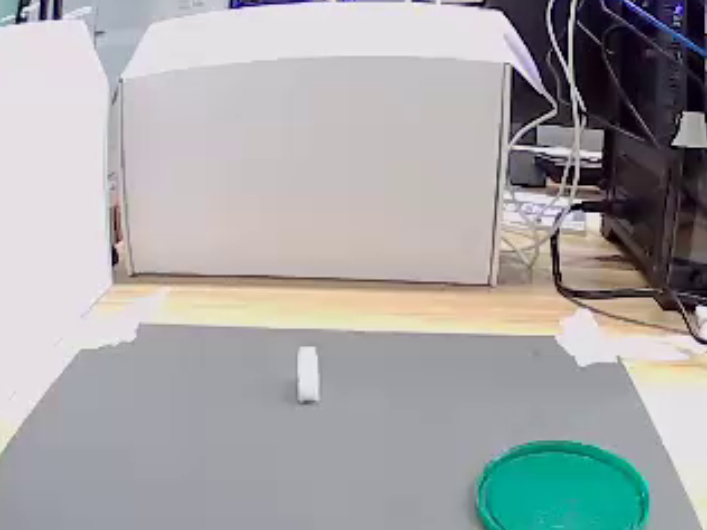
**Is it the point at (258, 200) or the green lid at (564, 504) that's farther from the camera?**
point at (258, 200)

